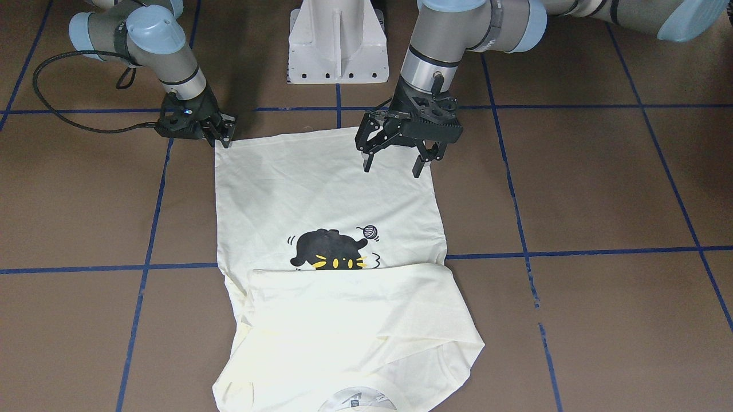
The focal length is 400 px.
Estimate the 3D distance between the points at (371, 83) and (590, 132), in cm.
57.3
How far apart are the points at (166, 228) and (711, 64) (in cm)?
150.9
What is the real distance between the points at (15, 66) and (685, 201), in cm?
168.4
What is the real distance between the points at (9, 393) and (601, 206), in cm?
124.7
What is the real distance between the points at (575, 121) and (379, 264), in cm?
64.0
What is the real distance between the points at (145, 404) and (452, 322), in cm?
58.0
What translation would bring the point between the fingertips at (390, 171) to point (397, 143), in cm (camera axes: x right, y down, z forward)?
0.7, -4.0, -5.5
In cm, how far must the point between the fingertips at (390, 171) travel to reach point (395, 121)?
10.9
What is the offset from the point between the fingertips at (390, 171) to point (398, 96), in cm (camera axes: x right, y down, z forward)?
0.5, -9.9, -11.9
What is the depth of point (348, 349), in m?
0.755
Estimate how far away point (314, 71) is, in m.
1.028
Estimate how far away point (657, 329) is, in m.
0.807
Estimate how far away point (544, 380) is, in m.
0.750
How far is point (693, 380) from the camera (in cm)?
76.7
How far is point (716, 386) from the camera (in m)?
0.760
